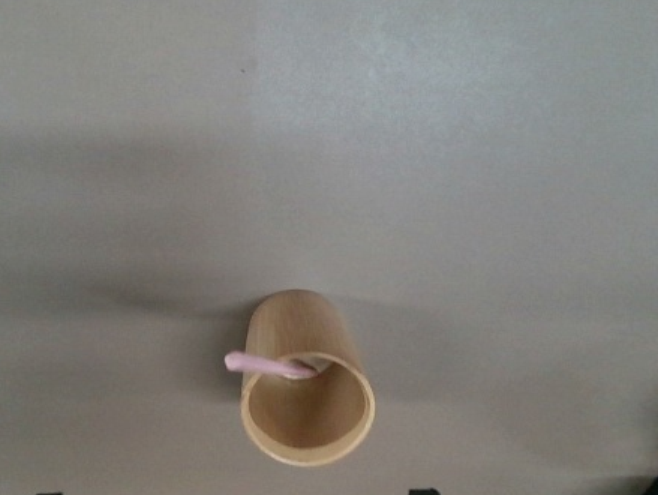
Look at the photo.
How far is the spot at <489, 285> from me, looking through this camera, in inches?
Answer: around 18.8 inches
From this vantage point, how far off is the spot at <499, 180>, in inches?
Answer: around 18.1 inches
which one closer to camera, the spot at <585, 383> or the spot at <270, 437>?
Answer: the spot at <270, 437>
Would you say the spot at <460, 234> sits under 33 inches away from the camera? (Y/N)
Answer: Y
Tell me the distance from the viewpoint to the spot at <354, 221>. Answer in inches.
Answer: around 17.9 inches
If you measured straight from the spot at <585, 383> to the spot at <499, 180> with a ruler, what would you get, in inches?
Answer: around 7.7 inches
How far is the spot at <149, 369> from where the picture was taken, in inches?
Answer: around 18.3 inches
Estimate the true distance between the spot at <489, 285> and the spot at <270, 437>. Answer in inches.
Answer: around 8.7 inches
